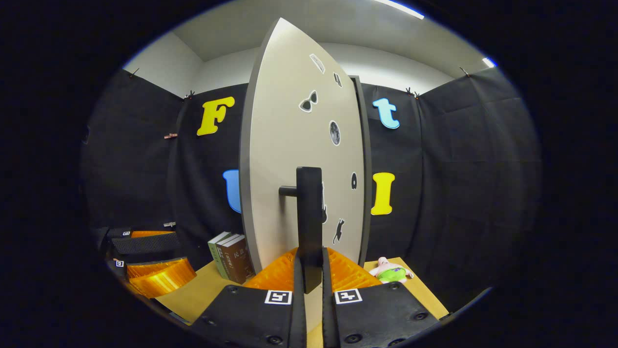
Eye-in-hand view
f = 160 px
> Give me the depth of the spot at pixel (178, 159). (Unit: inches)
approximately 30.0 inches
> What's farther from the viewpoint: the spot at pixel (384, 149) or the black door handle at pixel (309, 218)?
the spot at pixel (384, 149)
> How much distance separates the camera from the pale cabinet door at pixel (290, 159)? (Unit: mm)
approximately 158 millimeters
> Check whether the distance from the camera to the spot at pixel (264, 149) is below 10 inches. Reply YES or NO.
YES
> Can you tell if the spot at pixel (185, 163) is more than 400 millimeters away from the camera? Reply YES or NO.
YES
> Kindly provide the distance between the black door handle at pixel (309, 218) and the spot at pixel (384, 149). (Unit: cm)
approximately 91.5 centimeters
